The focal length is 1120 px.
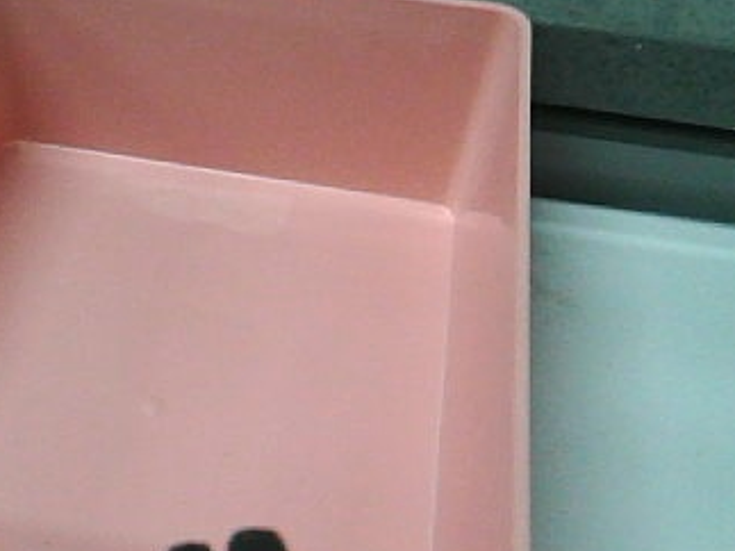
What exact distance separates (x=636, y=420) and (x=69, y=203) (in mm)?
259

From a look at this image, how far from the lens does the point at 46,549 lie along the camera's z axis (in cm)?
37.1

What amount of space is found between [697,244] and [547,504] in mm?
176

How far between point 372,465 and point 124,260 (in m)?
0.144

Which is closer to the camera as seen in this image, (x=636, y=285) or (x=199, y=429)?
(x=199, y=429)

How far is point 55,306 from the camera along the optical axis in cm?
45.3

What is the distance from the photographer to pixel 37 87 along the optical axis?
1.658ft

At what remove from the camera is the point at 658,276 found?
1.717 ft

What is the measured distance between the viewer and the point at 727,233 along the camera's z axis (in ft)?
1.813

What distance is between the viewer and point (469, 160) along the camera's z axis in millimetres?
508

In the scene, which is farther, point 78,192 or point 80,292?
point 78,192

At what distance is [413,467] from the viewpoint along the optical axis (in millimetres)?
421

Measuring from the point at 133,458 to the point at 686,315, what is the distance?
0.249 meters

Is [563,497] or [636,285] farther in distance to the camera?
[636,285]

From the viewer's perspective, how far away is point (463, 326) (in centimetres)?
44.1

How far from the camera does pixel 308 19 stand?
475mm

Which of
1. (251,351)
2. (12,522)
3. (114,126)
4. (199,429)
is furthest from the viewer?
(114,126)

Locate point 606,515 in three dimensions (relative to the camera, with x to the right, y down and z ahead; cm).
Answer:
(8.6, 8.8, 42.4)

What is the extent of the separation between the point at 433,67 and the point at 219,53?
9.2 centimetres

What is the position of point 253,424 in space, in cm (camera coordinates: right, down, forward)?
(-4.3, 5.7, 42.4)

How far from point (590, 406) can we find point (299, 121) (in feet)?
0.578

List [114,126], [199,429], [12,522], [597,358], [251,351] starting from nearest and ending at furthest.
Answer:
[12,522] → [199,429] → [251,351] → [597,358] → [114,126]

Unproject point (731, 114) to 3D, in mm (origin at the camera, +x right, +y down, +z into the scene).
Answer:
(152, -67, 505)
